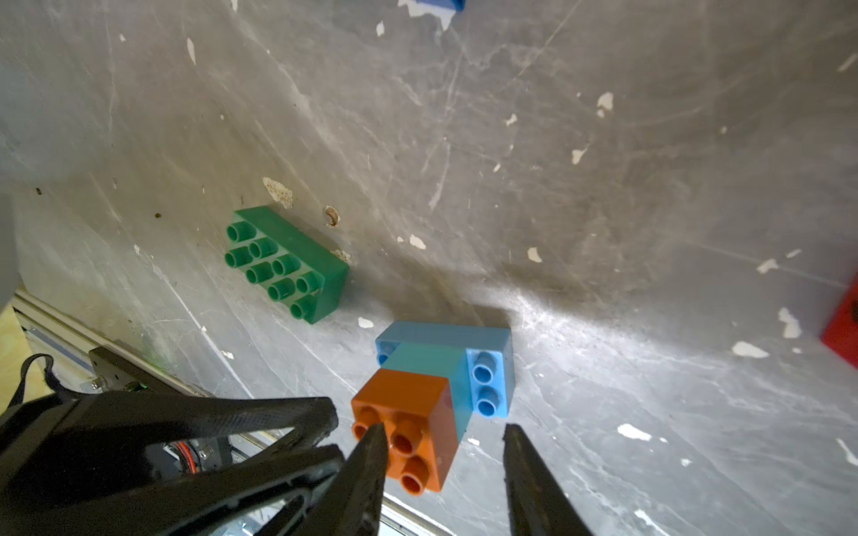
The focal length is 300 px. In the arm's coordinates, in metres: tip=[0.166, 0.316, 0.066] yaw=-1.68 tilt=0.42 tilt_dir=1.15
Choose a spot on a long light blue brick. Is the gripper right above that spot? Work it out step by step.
Long light blue brick: at (487, 366)
Spot straight below the gripper: (458, 404)
Gap right in the image ≈ 0.005 m
Gap up in the image ≈ 0.004 m
Image right, in the arm's axes = (cos(yaw), sin(yaw)) = (cos(-1.68), sin(-1.68)) = (-0.109, -0.994)
Image up, in the arm's axes = (-sin(yaw), cos(yaw)) = (0.994, -0.109)
Move = gap right × image right + gap up × image up = 0.005 × (-0.109, -0.994) + 0.004 × (0.994, -0.109) = (0.003, -0.005) m
Target = tip + move = (0.166, 0.316) + (0.003, -0.005) = (0.169, 0.311) m
Distance to move = √(0.003² + (-0.005)²) = 0.006 m
Lined up (within 0.02 m)? 0.006 < 0.02, so yes
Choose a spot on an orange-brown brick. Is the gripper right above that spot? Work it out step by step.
Orange-brown brick: at (409, 417)
Spot straight below the gripper: (458, 404)
Gap right in the image ≈ -0.012 m
Gap up in the image ≈ 0.002 m
Image right, in the arm's axes = (cos(yaw), sin(yaw)) = (cos(-1.68), sin(-1.68)) = (-0.109, -0.994)
Image up, in the arm's axes = (-sin(yaw), cos(yaw)) = (0.994, -0.109)
Move = gap right × image right + gap up × image up = -0.012 × (-0.109, -0.994) + 0.002 × (0.994, -0.109) = (0.003, 0.012) m
Target = tip + move = (0.166, 0.316) + (0.003, 0.012) = (0.169, 0.328) m
Distance to move = √(0.003² + 0.012²) = 0.012 m
Lined up (within 0.02 m)? 0.012 < 0.02, so yes
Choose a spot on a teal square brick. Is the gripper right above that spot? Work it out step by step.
Teal square brick: at (432, 359)
Spot straight below the gripper: (458, 404)
Gap right in the image ≈ -0.017 m
Gap up in the image ≈ 0.004 m
Image right, in the arm's axes = (cos(yaw), sin(yaw)) = (cos(-1.68), sin(-1.68)) = (-0.109, -0.994)
Image up, in the arm's axes = (-sin(yaw), cos(yaw)) = (0.994, -0.109)
Move = gap right × image right + gap up × image up = -0.017 × (-0.109, -0.994) + 0.004 × (0.994, -0.109) = (0.006, 0.016) m
Target = tip + move = (0.166, 0.316) + (0.006, 0.016) = (0.172, 0.332) m
Distance to move = √(0.006² + 0.016²) = 0.017 m
Lined up (within 0.02 m)? 0.017 < 0.02, so yes
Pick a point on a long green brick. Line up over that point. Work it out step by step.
Long green brick: at (288, 265)
Spot straight below the gripper: (458, 404)
Gap right in the image ≈ -0.104 m
Gap up in the image ≈ 0.029 m
Image right, in the arm's axes = (cos(yaw), sin(yaw)) = (cos(-1.68), sin(-1.68)) = (-0.109, -0.994)
Image up, in the arm's axes = (-sin(yaw), cos(yaw)) = (0.994, -0.109)
Move = gap right × image right + gap up × image up = -0.104 × (-0.109, -0.994) + 0.029 × (0.994, -0.109) = (0.040, 0.100) m
Target = tip + move = (0.166, 0.316) + (0.040, 0.100) = (0.206, 0.416) m
Distance to move = √(0.040² + 0.100²) = 0.108 m
Lined up before moving (within 0.02 m)? 0.108 ≥ 0.02, so no
